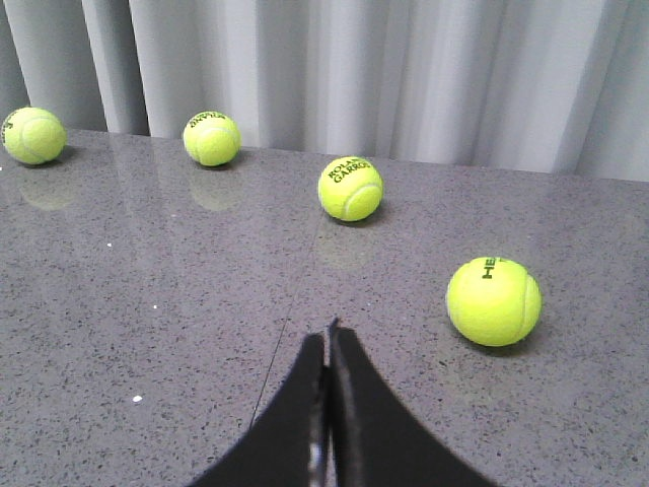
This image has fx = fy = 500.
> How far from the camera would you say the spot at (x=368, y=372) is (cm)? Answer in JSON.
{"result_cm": 9.2}
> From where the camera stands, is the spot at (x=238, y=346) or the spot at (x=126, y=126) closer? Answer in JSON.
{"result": "spot at (x=238, y=346)"}
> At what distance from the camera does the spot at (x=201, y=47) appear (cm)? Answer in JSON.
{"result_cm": 67.5}
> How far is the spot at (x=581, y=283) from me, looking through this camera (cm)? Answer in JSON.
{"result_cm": 45.3}
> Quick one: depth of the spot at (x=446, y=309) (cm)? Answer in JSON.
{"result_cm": 41.6}
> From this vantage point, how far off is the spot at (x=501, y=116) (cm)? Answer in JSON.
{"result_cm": 65.9}
